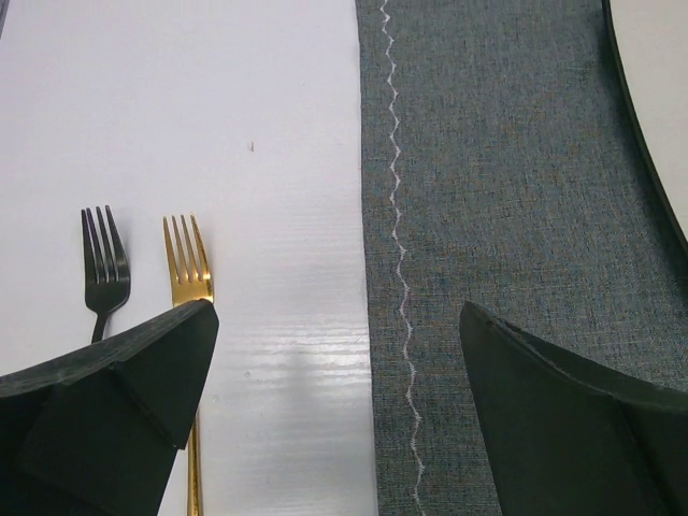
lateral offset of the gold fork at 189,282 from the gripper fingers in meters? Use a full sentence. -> The left/right displacement of the gold fork at 189,282 relative to the tool tip is 0.086 meters left.
